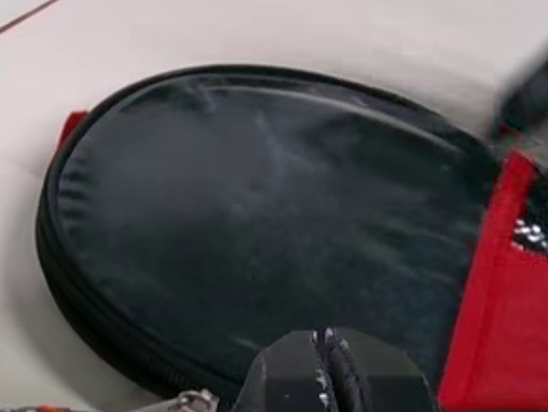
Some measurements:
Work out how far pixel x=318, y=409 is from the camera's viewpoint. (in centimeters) Its depth is about 7 centimeters.
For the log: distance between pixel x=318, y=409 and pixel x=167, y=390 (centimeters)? Around 14 centimeters, point to point.
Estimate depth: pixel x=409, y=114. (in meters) It's 0.32 meters away.
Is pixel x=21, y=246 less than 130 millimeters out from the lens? no
